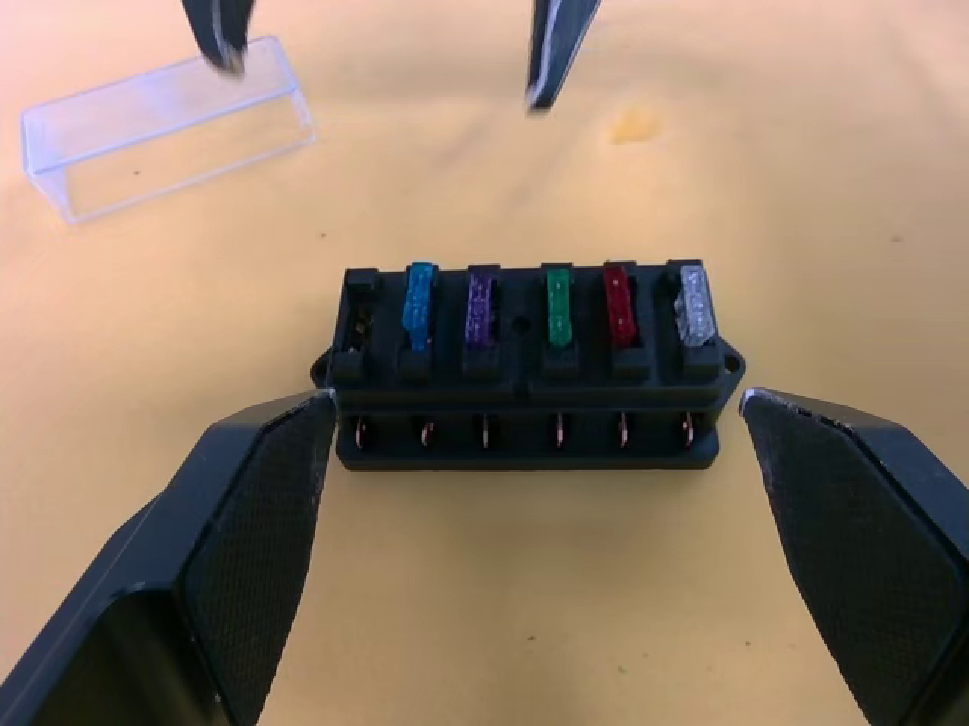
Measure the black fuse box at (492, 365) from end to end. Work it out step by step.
True size ≈ 11.2 cm
Opposite edges: (314, 368), (744, 363)
Size in pixels = √((744 - 314)² + (368 - 363)²) = 430 px
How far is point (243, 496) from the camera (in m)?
0.066
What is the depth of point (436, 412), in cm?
13.3
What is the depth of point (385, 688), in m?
0.119
